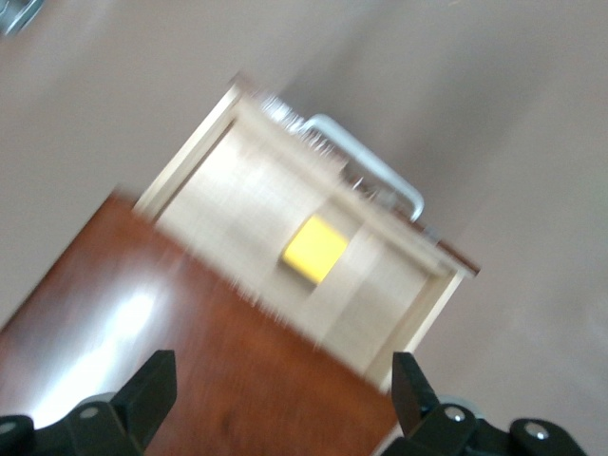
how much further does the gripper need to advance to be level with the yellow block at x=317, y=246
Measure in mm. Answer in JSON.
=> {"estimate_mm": 340}
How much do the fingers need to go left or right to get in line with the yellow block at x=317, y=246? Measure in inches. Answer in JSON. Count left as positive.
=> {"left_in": -1.0}
